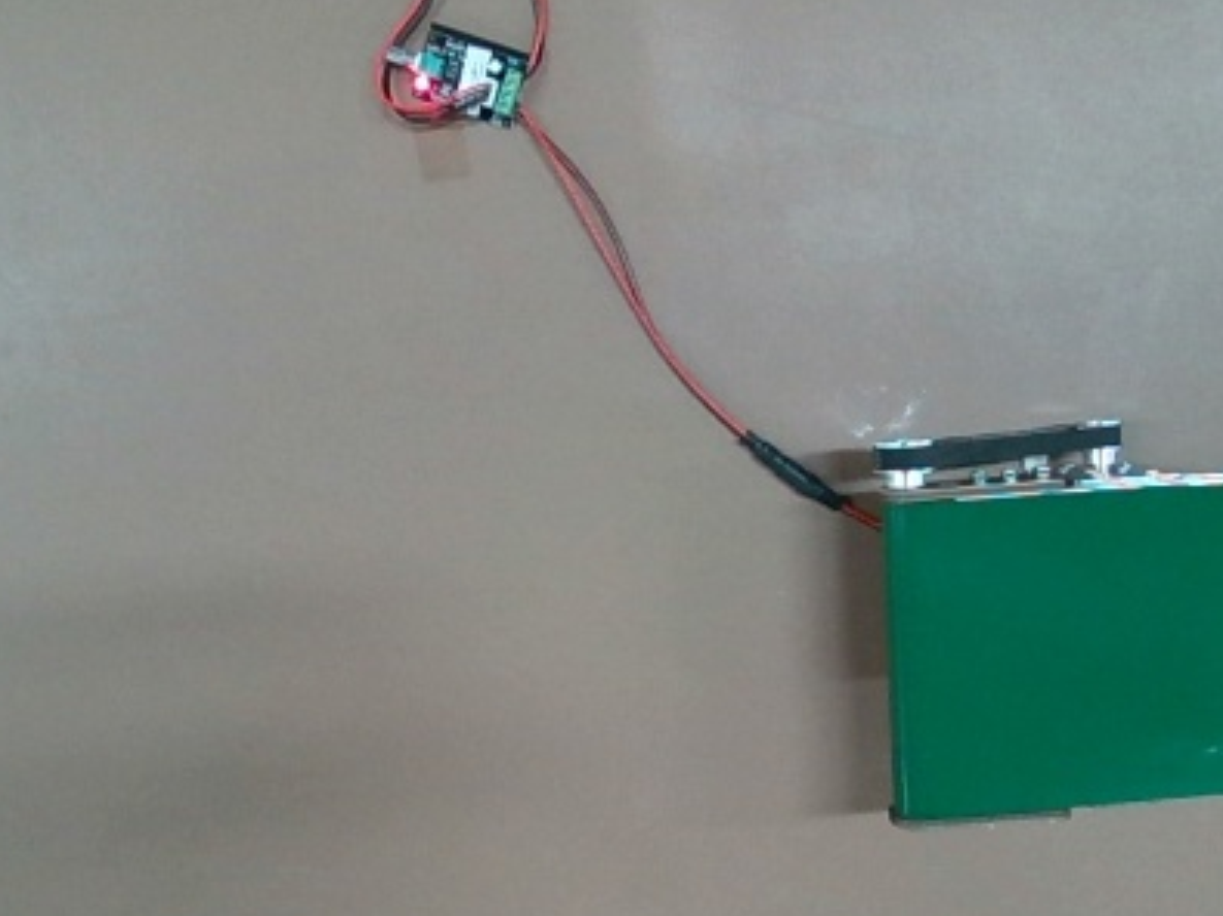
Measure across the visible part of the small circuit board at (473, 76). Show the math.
True span ≈ 5.2 cm
Opposite edges: (415, 57), (521, 92)
Span in pixels = √((521 − 415)² + (92 − 57)²) = 112 px
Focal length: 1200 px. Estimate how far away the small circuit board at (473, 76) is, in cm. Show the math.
Depth = focal length × true span / span in pixels = 1200 × 5.2 / 112 = 55.7 cm
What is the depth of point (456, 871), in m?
0.629
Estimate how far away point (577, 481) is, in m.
0.600
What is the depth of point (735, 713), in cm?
61.9
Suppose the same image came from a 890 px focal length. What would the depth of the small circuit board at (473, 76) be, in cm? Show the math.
Depth = focal length × true span / span in pixels = 890 × 5.2 / 112 = 41.3 cm
